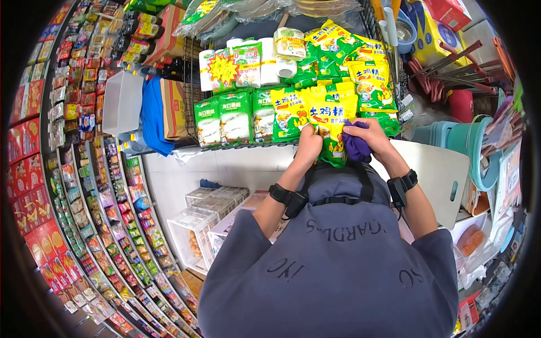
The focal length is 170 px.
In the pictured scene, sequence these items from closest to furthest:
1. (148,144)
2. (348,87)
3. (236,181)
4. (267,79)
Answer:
(348,87)
(267,79)
(148,144)
(236,181)

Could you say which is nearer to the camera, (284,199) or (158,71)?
(284,199)

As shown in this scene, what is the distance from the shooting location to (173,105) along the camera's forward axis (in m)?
0.64

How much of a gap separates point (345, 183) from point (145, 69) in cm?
108.0

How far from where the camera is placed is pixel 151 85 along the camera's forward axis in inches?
24.22

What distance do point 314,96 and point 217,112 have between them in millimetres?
404

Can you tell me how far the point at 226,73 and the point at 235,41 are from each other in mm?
148

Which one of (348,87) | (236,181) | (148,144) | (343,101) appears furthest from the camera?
(236,181)

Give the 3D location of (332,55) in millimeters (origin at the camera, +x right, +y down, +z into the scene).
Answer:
(205, -368, 450)

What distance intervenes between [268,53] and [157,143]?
2.014ft

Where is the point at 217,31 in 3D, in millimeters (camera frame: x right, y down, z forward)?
(-235, -623, 578)

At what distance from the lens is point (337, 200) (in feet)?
1.22

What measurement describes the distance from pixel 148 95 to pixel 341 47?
85.4 centimetres

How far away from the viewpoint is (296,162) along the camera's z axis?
402 millimetres

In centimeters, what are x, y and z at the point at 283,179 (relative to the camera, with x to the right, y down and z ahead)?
(3.3, 2.7, 41.5)

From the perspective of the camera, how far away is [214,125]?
0.67 metres

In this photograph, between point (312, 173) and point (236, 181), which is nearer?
point (312, 173)

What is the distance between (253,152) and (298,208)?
1.03 m

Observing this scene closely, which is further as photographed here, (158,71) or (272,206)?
(158,71)

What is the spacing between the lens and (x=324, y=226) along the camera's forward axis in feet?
1.01

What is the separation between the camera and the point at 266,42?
0.53m

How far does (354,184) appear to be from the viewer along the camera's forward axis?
0.38m

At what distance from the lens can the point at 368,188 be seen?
0.36m
